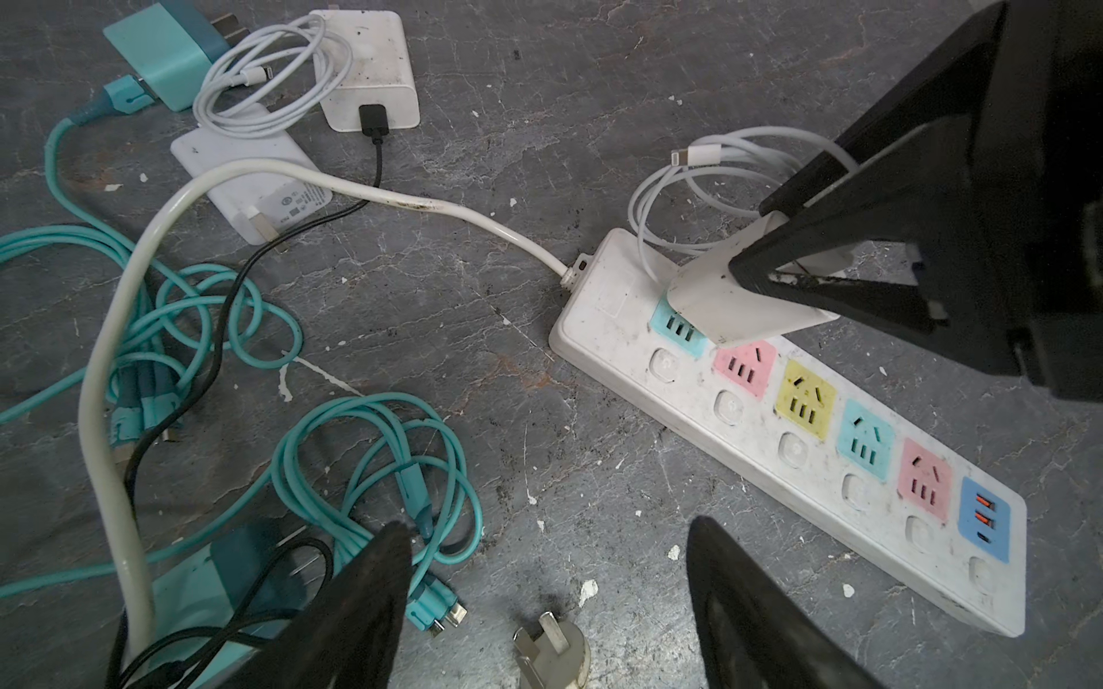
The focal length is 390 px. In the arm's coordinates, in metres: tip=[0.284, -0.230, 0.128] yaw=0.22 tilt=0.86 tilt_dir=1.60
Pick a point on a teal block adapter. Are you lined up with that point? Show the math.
Teal block adapter: pixel (166, 39)
Going straight down, the gripper lands at: (504, 516)
Error right in the picture: about -0.198 m
Error up in the picture: about 0.231 m
Picture right, in the arm's axes = (cos(yaw), sin(yaw)) = (cos(0.22), sin(0.22)) = (0.976, 0.218)
Picture up, in the arm's axes = (-sin(yaw), cos(yaw)) = (-0.218, 0.976)
Move = error right * picture right + error up * picture up = -0.198 * (0.976, 0.218) + 0.231 * (-0.218, 0.976) = (-0.244, 0.182) m
New position = tip + move = (0.284, -0.230) + (-0.244, 0.182) = (0.040, -0.048) m
Distance to move = sqrt((-0.244)^2 + 0.182^2) = 0.304 m
Lined up (within 0.02 m)? 0.304 >= 0.02, so no
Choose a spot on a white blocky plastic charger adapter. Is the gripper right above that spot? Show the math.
White blocky plastic charger adapter: pixel (262, 202)
Going straight down, the gripper lands at: (504, 516)
Error right in the picture: about -0.130 m
Error up in the picture: about 0.141 m
Picture right, in the arm's axes = (cos(yaw), sin(yaw)) = (cos(0.22), sin(0.22)) = (0.976, 0.218)
Picture up, in the arm's axes = (-sin(yaw), cos(yaw)) = (-0.218, 0.976)
Move = error right * picture right + error up * picture up = -0.130 * (0.976, 0.218) + 0.141 * (-0.218, 0.976) = (-0.158, 0.109) m
New position = tip + move = (0.284, -0.230) + (-0.158, 0.109) = (0.126, -0.121) m
Distance to move = sqrt((-0.158)^2 + 0.109^2) = 0.192 m
Lined up (within 0.02 m)? 0.192 >= 0.02, so no
